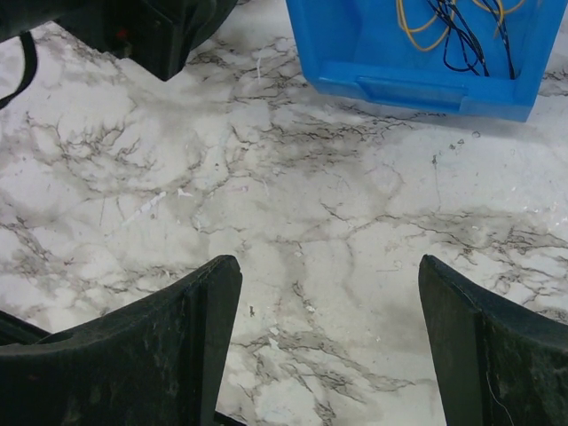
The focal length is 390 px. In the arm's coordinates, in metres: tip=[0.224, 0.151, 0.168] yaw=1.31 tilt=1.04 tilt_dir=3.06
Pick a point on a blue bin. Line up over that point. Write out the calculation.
Blue bin: pixel (332, 22)
Where the gripper would land: (396, 266)
Gap right in the picture ≈ -0.028 m
Gap up in the picture ≈ 0.167 m
Picture right, in the arm's axes = (cos(yaw), sin(yaw)) = (cos(1.31), sin(1.31)) = (0.258, 0.966)
Picture up, in the arm's axes = (-sin(yaw), cos(yaw)) = (-0.966, 0.258)
Move = gap right * picture right + gap up * picture up = -0.028 * (0.258, 0.966) + 0.167 * (-0.966, 0.258) = (-0.169, 0.016) m
Target = tip + move = (0.224, 0.151) + (-0.169, 0.016) = (0.055, 0.167) m
Length of the move = sqrt((-0.169)^2 + 0.016^2) = 0.170 m
Already lined up (within 0.02 m)? 0.170 >= 0.02, so no
